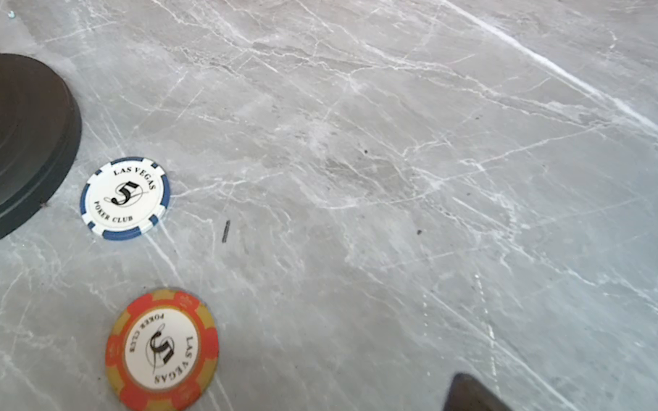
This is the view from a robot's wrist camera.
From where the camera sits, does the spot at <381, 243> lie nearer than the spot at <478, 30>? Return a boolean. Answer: true
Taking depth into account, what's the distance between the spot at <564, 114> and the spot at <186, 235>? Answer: 0.177 m
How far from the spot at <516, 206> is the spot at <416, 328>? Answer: 0.067 m
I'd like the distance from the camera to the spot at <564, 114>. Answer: 0.248 m
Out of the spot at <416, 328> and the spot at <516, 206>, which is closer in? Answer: the spot at <416, 328>
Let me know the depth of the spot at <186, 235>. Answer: 0.198 m
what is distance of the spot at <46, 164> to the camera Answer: 0.197 m
